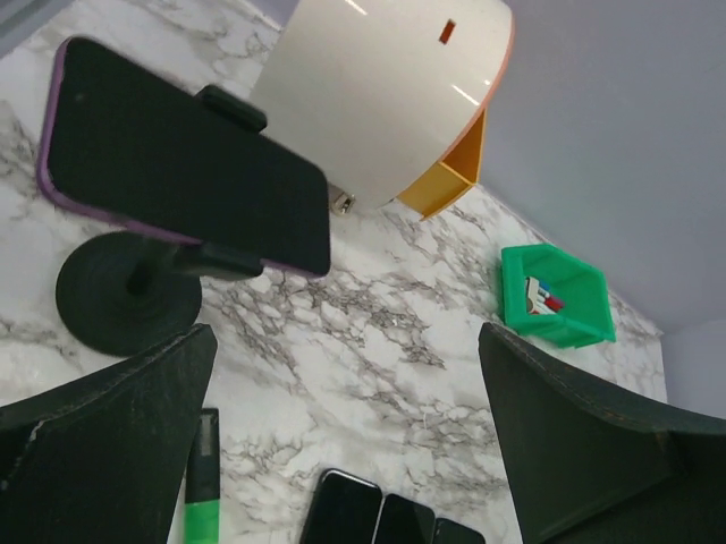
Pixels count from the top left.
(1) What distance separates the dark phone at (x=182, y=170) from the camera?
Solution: about 18.9 cm
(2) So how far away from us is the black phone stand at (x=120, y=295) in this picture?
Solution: about 36.2 cm
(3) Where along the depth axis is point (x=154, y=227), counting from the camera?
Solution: about 17.4 cm
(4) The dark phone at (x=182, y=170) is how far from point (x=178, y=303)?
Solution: about 23.0 cm
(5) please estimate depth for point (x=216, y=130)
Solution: about 20.9 cm
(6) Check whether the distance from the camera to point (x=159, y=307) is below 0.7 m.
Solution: yep
